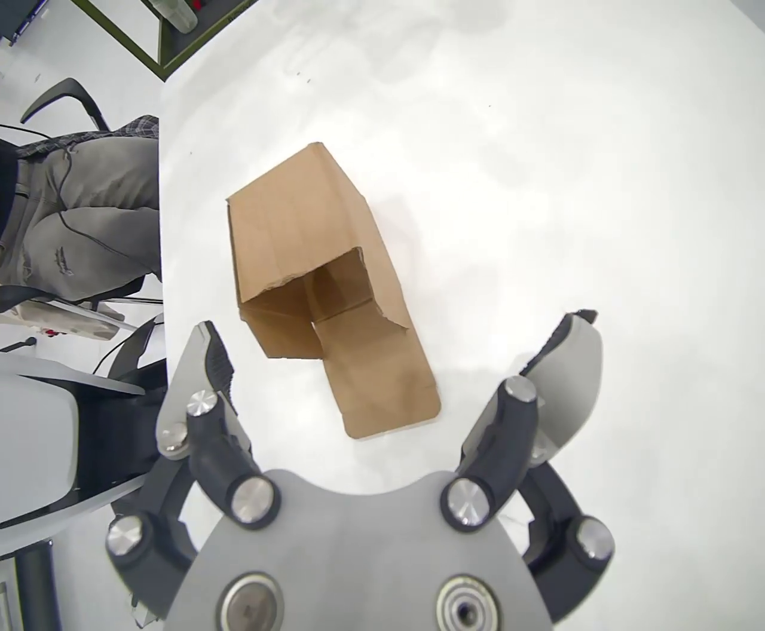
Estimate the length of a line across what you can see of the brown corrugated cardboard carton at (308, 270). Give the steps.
Actual span: about 20.1 cm
Edges: (269, 171), (374, 434)
Span in pixels = sqrt((374 - 269)^2 + (434 - 171)^2) = 283 px
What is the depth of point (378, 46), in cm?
28.1
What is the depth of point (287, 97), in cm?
31.8
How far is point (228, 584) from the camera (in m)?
0.046
